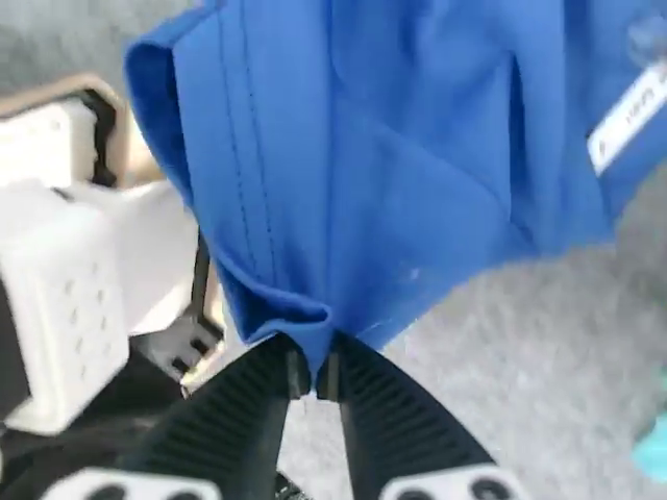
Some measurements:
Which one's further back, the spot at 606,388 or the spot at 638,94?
the spot at 606,388
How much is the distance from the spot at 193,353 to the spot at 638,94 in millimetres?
roughly 211 mm
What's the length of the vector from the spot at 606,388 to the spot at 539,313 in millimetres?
roughly 49 mm
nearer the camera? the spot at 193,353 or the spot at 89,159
the spot at 89,159
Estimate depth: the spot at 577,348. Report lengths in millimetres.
roughly 200 mm
